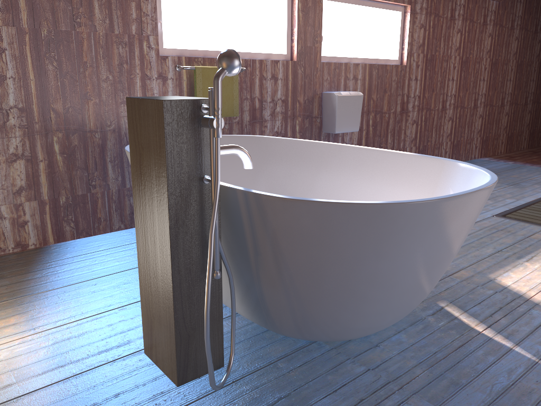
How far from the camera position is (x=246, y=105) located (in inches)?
146

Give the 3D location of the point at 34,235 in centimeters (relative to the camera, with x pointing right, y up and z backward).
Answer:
(-146, -20, -289)

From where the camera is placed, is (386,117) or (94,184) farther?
(386,117)

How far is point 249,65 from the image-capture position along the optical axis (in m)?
3.65

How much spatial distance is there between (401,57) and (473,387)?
4.02 meters

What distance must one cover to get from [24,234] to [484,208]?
3.41m

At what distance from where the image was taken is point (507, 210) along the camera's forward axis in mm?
3798

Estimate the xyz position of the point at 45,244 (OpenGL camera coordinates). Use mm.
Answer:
(-1417, -261, -2946)

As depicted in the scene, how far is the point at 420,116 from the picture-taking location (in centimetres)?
524

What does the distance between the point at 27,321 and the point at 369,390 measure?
145 cm

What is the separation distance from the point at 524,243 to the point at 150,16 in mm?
2844

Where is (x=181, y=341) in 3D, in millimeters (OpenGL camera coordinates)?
(-297, -462, -1562)

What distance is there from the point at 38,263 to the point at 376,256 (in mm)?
2017

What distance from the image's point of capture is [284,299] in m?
1.69

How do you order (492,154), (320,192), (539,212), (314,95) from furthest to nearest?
1. (492,154)
2. (314,95)
3. (539,212)
4. (320,192)

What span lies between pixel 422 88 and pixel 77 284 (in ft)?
13.8

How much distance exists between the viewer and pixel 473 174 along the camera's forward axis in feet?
6.58

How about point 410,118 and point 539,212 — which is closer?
point 539,212

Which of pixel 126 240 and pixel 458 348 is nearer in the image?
pixel 458 348

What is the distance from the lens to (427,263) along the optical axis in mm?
1651

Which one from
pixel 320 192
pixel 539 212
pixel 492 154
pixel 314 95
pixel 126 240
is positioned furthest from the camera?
pixel 492 154

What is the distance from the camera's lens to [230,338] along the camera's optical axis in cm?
189

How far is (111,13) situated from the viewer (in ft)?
9.58
